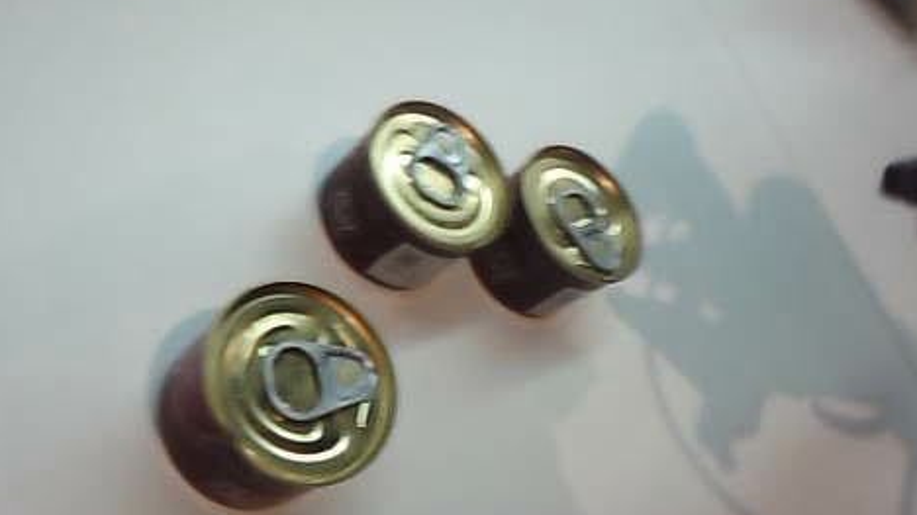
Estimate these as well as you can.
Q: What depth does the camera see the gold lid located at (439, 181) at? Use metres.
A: Approx. 0.282 metres.
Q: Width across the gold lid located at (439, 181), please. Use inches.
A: Approx. 2.1 inches.
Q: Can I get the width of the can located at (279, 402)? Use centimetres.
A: Approx. 6.2 centimetres.
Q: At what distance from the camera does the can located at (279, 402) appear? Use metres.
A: Approx. 0.218 metres.
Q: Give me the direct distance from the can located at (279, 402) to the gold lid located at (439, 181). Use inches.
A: Approx. 3.8 inches.
